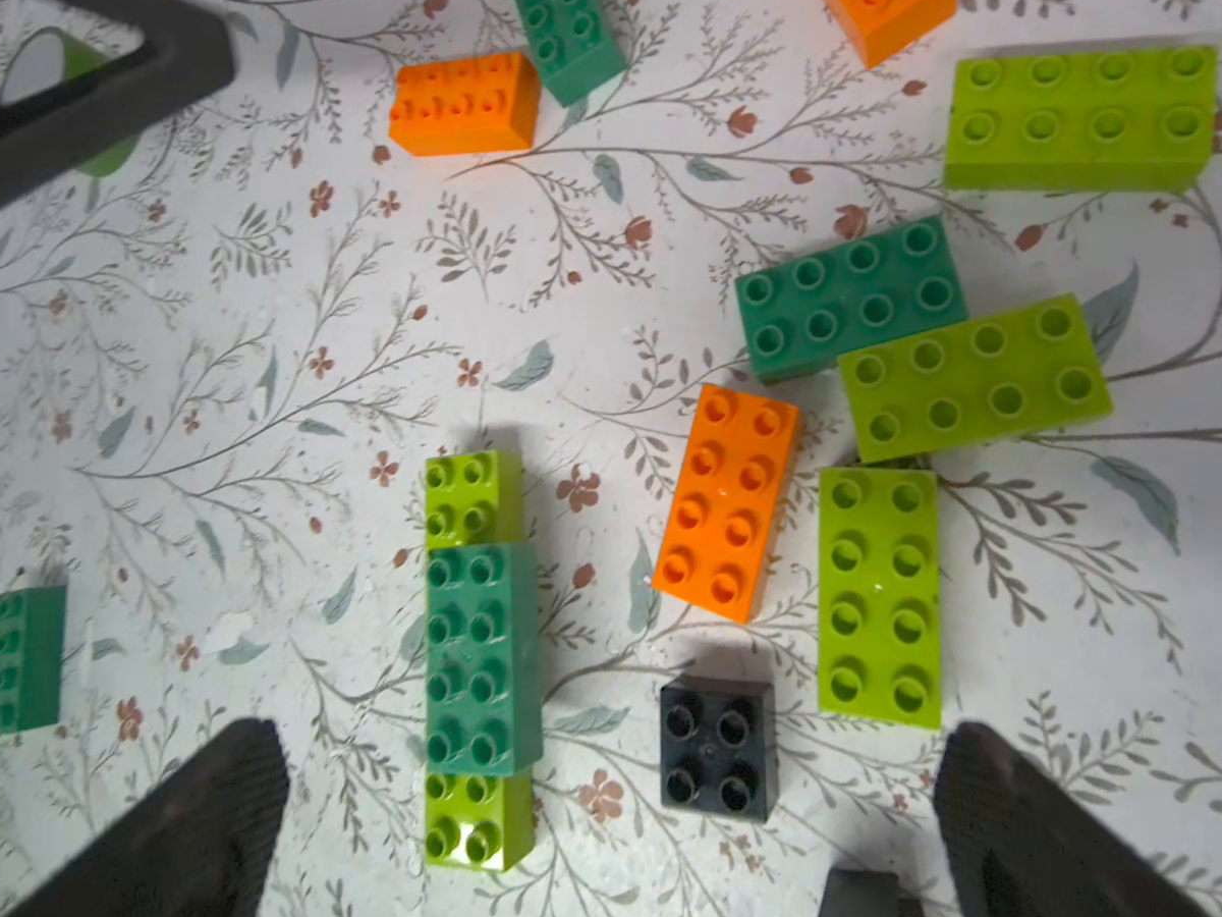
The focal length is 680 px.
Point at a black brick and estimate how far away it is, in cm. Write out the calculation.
Position in the image: (717, 757)
Edge pixels: (660, 750), (769, 750)
Size in pixels = 769 - 660 = 109 px
True size ≈ 3.3 cm
Depth = focal length * true size / size in pixels = 680 * 3.3 / 109 = 20.6 cm
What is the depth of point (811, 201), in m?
0.241
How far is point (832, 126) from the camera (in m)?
0.243
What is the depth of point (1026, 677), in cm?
19.0
